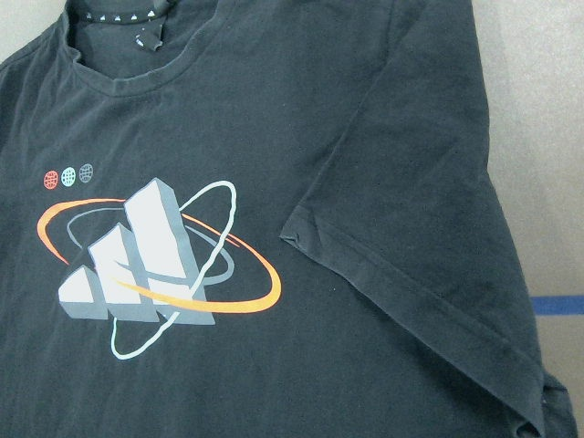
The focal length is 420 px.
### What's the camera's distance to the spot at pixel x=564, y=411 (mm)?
approx. 209mm

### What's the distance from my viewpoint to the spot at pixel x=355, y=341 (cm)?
approx. 26.0cm

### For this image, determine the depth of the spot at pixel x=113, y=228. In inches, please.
approx. 14.0in

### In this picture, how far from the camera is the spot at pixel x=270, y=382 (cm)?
approx. 27.8cm

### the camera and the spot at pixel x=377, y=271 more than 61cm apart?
no

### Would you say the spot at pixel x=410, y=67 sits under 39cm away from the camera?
yes

